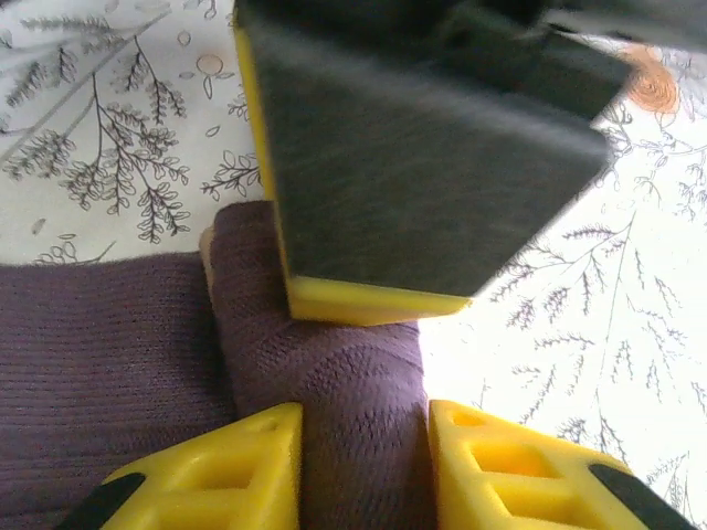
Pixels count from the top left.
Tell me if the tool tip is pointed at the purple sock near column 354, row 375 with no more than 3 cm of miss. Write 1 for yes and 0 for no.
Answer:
1
